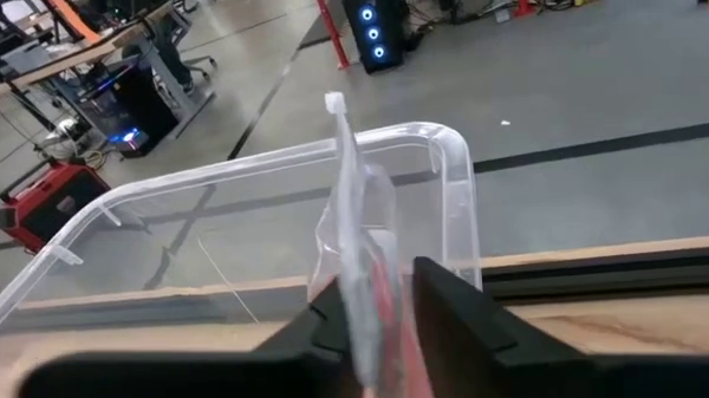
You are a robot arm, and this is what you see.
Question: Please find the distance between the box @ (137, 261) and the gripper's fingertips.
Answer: About 252 millimetres

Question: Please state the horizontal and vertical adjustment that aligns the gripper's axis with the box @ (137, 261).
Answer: 177 millimetres to the left, 81 millimetres down

